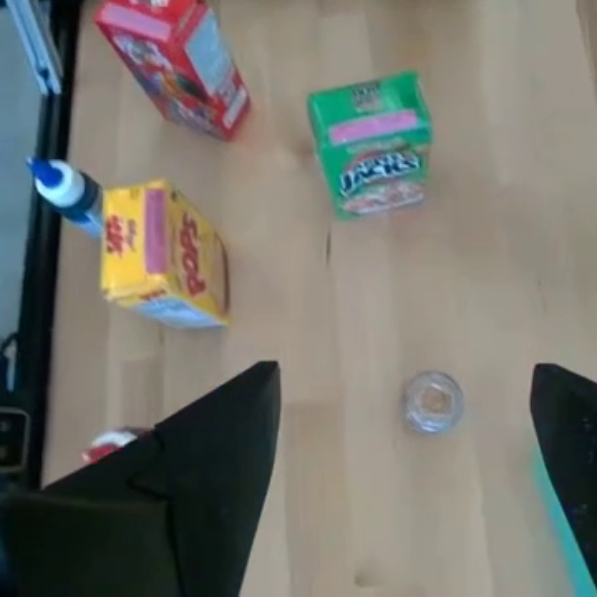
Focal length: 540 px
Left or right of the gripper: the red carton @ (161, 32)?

Left, judging by the image.

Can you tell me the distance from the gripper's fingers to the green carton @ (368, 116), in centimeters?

Something like 25.4cm.

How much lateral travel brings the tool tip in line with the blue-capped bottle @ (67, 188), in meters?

For the blue-capped bottle @ (67, 188): 0.213m left.

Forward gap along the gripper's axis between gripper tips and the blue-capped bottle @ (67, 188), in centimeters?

Looks like 27.5cm.

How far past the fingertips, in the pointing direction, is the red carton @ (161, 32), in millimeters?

304mm forward.

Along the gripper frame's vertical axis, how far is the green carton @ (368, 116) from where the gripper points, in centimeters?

The gripper should go 4.2cm up.

